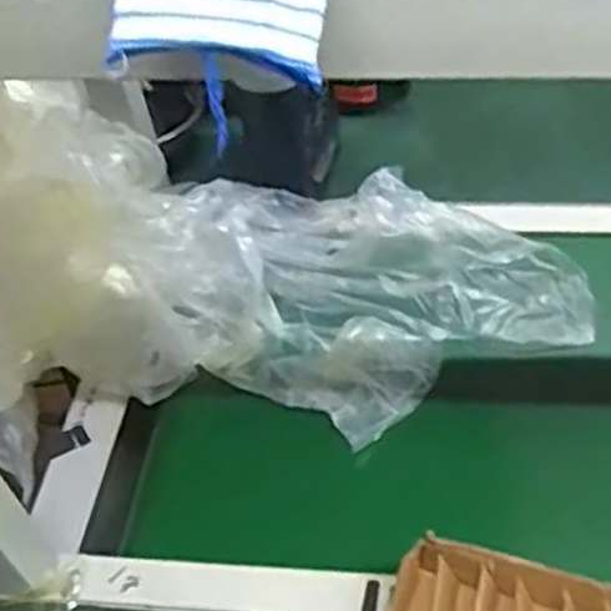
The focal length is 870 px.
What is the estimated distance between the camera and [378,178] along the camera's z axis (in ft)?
2.900

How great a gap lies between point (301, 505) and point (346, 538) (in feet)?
0.173

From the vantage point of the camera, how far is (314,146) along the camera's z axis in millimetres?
971

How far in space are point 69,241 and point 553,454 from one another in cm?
50.1

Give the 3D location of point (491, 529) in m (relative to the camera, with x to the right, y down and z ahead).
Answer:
(0.177, 0.212, 0.812)

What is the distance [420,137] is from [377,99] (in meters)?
0.076

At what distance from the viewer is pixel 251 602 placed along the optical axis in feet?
2.266

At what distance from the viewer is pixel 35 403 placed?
904mm

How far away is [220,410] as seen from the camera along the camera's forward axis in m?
0.844

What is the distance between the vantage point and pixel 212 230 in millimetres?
910

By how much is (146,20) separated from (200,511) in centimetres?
57.2

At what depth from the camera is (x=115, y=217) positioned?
86.7 cm

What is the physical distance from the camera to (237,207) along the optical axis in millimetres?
909

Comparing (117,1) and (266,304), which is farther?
(266,304)

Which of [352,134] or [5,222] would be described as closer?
[5,222]

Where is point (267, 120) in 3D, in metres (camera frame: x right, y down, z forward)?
(-0.044, -0.219, 1.054)

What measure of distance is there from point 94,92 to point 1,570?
431mm

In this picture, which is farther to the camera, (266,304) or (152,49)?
(266,304)

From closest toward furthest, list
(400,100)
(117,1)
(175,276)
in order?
(117,1) < (175,276) < (400,100)

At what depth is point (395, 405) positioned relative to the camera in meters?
0.801

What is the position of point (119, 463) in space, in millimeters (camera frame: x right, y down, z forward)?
(-191, 163, 901)

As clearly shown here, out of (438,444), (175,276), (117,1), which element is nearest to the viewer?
(117,1)

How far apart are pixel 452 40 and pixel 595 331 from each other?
22.69 inches
